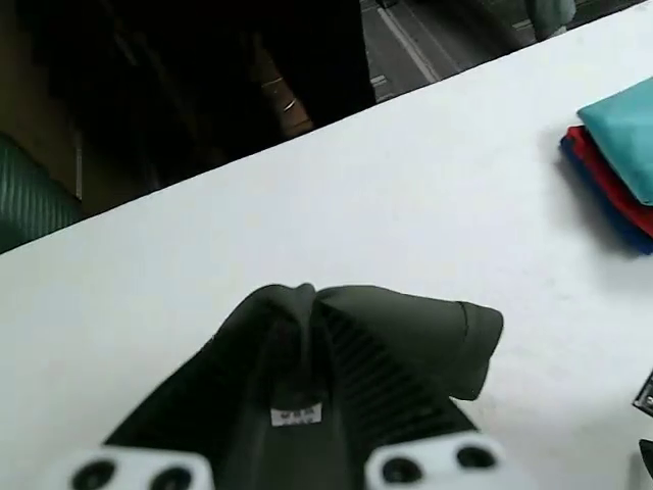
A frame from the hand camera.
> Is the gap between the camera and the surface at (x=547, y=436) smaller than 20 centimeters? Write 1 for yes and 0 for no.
0
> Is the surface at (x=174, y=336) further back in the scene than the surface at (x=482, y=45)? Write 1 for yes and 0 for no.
0
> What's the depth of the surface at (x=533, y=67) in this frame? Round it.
I'd say 49 centimeters.
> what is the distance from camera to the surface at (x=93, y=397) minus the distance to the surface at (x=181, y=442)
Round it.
Around 31 centimeters, I think.
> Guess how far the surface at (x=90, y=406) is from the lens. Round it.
That's 39 centimeters.
